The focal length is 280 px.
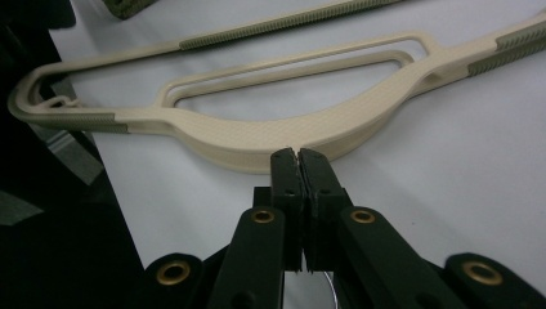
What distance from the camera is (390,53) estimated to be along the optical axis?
0.530 ft

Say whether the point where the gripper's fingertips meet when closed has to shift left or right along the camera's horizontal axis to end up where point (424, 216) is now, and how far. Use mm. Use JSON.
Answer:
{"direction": "right", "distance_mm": 56}

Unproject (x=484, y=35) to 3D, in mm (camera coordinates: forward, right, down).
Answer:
(158, 120, -67)

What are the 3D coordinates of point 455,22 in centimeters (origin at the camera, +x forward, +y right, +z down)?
(16.8, 11.0, -8.0)

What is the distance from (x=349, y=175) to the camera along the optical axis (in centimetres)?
13.4

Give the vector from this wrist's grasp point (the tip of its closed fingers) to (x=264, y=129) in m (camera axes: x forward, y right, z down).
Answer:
(0.004, -0.012, -0.017)

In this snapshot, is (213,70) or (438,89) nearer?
(438,89)

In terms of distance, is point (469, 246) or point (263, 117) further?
point (263, 117)

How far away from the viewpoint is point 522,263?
103 millimetres

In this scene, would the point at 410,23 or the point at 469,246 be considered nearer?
the point at 469,246

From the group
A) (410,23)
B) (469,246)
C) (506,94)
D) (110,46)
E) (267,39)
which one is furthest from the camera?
(110,46)

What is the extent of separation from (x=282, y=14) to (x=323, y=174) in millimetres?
156

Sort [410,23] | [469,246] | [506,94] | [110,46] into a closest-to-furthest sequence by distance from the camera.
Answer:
[469,246]
[506,94]
[410,23]
[110,46]

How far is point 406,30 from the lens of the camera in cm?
17.3

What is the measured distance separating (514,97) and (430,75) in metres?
0.04

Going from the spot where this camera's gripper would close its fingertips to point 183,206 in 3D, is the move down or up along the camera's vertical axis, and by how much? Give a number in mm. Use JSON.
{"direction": "down", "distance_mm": 21}

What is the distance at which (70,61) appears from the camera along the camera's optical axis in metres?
0.23

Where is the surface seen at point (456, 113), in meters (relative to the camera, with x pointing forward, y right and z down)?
(0.138, 0.091, -0.020)

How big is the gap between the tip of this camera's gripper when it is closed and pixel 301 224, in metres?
0.04

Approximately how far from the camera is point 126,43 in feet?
0.78

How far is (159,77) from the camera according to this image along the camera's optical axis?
0.674 feet

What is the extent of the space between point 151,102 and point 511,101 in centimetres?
20.9

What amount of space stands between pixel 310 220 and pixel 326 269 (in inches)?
0.56

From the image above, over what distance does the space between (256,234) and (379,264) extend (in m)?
0.03

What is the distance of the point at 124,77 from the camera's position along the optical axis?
0.21 m

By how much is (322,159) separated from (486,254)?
7.7cm

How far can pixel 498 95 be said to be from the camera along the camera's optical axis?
138 millimetres
